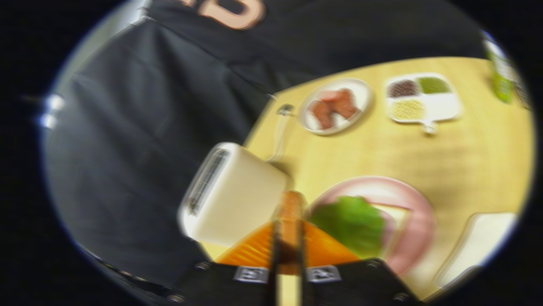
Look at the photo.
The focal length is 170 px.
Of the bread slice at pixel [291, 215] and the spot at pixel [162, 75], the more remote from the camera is the spot at pixel [162, 75].
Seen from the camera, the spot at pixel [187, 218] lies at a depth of 260 mm.
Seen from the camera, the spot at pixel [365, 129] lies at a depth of 299 mm.
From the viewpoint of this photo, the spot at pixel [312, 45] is 549 mm away.
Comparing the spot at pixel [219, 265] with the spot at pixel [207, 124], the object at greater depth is the spot at pixel [207, 124].
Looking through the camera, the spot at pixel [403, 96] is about 250 mm away.
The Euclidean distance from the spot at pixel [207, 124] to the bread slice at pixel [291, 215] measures 968 mm.
